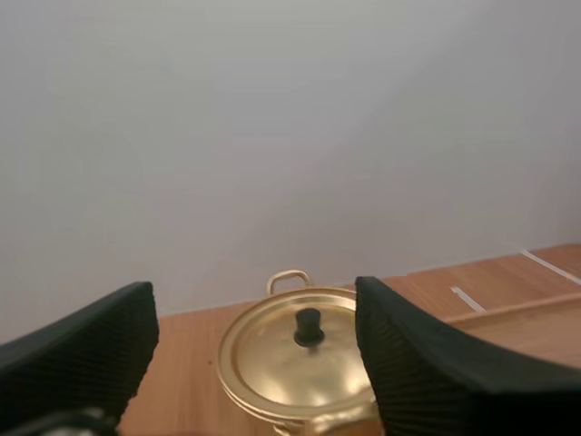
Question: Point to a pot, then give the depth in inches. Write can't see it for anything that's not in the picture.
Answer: [300, 359], 11.6 inches

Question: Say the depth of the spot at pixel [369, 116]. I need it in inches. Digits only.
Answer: 18.6

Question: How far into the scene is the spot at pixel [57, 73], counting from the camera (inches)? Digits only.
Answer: 15.7

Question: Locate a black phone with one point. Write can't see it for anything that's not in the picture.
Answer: can't see it

